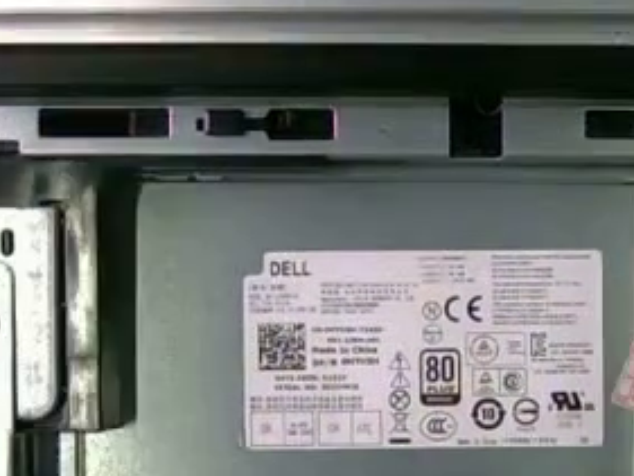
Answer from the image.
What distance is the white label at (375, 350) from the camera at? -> 19.3 cm
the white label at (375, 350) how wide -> 4.2 cm
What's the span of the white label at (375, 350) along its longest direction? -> 7.7 cm
